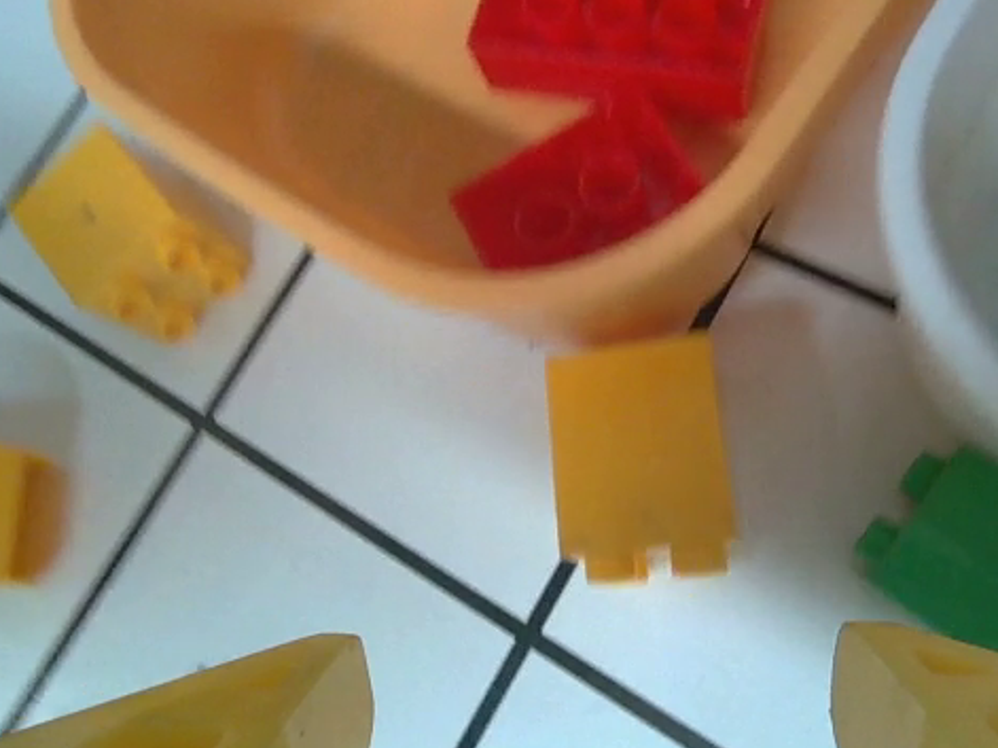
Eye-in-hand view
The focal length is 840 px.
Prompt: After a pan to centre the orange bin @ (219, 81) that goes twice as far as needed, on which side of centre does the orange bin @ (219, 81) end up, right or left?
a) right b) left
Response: a) right

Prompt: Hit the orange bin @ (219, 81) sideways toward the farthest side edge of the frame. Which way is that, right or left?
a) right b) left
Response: a) right

